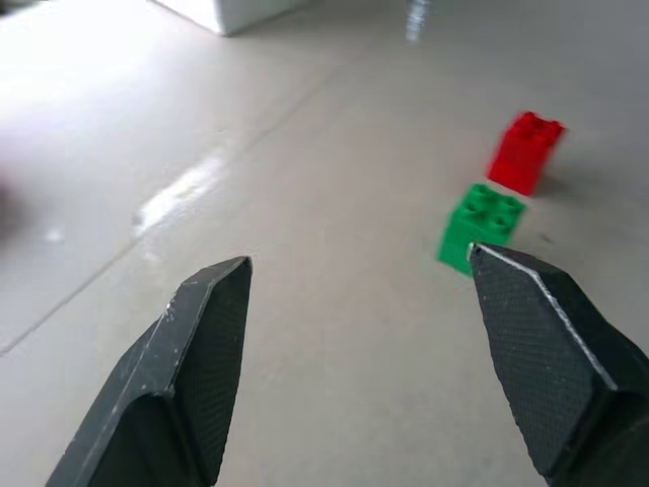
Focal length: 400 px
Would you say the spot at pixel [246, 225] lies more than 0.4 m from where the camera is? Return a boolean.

False

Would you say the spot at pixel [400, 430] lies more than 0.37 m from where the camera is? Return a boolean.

False

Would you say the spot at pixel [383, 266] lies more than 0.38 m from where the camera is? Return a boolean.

False

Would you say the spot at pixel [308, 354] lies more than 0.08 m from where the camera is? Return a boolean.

True

